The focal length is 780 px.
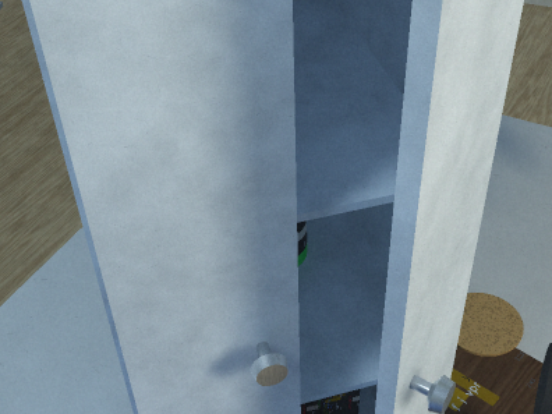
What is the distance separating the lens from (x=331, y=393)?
26.60 inches

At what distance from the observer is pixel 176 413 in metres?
0.608

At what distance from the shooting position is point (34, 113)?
270.7 cm

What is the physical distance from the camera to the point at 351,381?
0.681 meters

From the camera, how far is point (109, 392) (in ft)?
3.107

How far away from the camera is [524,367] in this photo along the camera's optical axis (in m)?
0.952

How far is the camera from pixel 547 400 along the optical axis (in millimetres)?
688

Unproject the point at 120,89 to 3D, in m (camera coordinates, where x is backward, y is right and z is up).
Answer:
(-0.415, -0.082, 0.061)

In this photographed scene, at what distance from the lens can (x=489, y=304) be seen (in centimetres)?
102.4

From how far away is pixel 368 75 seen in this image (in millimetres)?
656
